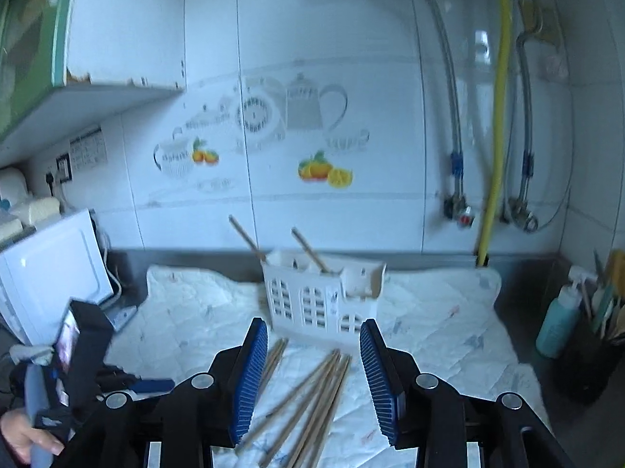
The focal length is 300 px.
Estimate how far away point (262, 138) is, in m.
0.514
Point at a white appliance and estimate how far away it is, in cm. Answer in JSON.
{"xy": [57, 265], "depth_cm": 48.5}
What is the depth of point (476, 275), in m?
0.492
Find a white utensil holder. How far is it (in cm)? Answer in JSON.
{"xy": [312, 306], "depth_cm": 45.1}
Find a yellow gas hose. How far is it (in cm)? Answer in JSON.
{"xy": [504, 47], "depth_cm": 28.7}
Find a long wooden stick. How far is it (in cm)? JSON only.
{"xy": [323, 433], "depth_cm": 31.5}
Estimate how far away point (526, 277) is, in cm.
48.0
